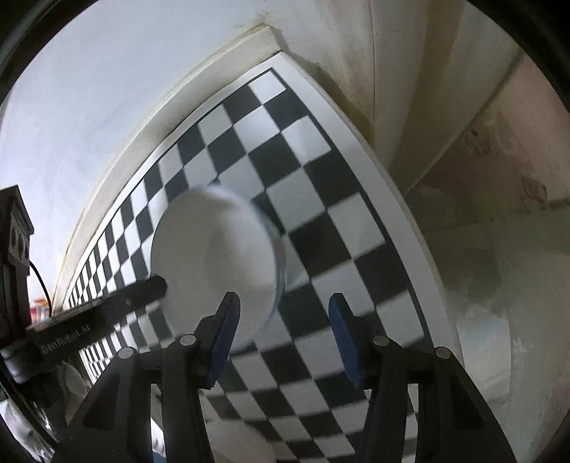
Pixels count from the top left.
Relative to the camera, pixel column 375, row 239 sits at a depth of 16 cm.
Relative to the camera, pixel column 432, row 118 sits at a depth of 15 cm.
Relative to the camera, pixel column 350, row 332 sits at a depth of 8 cm.
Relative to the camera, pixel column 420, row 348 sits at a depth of 14 cm.
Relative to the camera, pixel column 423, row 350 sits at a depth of 14 cm.
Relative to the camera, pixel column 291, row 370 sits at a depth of 19 cm.
